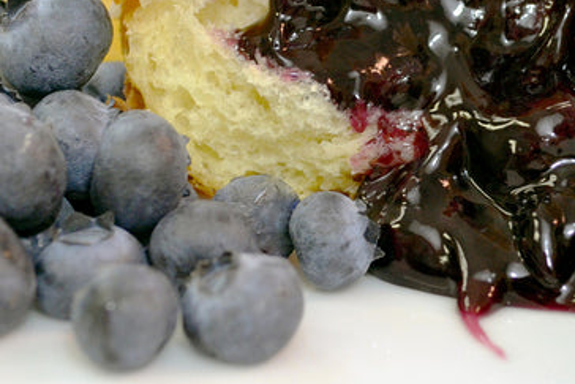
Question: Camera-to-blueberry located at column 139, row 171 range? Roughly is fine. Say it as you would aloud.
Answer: Eighteen centimetres.

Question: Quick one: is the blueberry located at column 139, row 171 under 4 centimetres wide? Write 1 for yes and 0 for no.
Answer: 1

